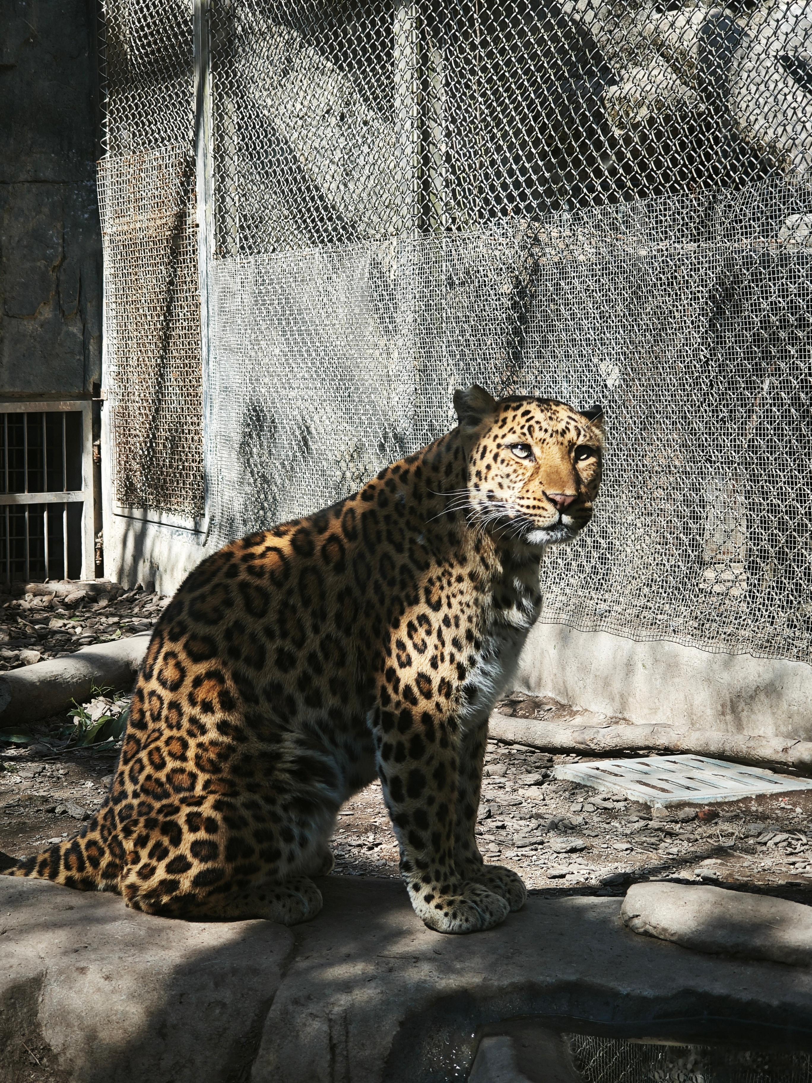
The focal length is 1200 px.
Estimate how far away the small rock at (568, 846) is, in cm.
539.1
